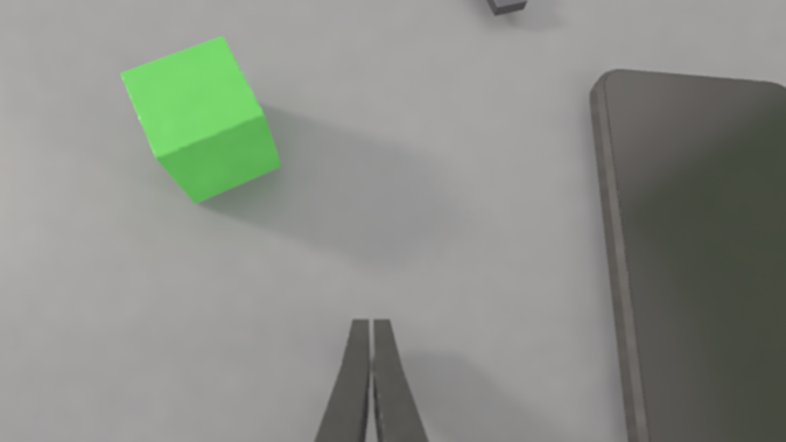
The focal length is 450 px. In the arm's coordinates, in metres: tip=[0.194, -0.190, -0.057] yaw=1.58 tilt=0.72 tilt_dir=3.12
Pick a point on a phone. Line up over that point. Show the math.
Phone: at (730, 300)
Where the gripper would land if lowered straight down: (370, 341)
Offset right in the image: about 0.100 m
Offset up in the image: about 0.010 m
Image right, in the arm's axes = (cos(yaw), sin(yaw)) = (cos(1.58), sin(1.58)) = (-0.009, 1.000)
Image up, in the arm's axes = (-sin(yaw), cos(yaw)) = (-1.000, -0.009)
Move = offset right * image right + offset up * image up = 0.100 * (-0.009, 1.000) + 0.010 * (-1.000, -0.009) = (-0.011, 0.100) m
Goal = tip + move = (0.194, -0.190) + (-0.011, 0.100) = (0.183, -0.090) m
Distance to move = sqrt((-0.011)^2 + 0.100^2) = 0.101 m
Lined up already (within 0.02 m)? 0.101 >= 0.02, so no
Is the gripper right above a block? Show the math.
Block: at (202, 119)
Where the gripper would land if lowered straight down: (370, 341)
Offset right in the image: about -0.044 m
Offset up in the image: about 0.052 m
Image right, in the arm's axes = (cos(yaw), sin(yaw)) = (cos(1.58), sin(1.58)) = (-0.009, 1.000)
Image up, in the arm's axes = (-sin(yaw), cos(yaw)) = (-1.000, -0.009)
Move = offset right * image right + offset up * image up = -0.044 * (-0.009, 1.000) + 0.052 * (-1.000, -0.009) = (-0.052, -0.044) m
Goal = tip + move = (0.194, -0.190) + (-0.052, -0.044) = (0.142, -0.234) m
Distance to move = sqrt((-0.052)^2 + (-0.044)^2) = 0.068 m
Lined up (within 0.02 m)? 0.068 >= 0.02, so no
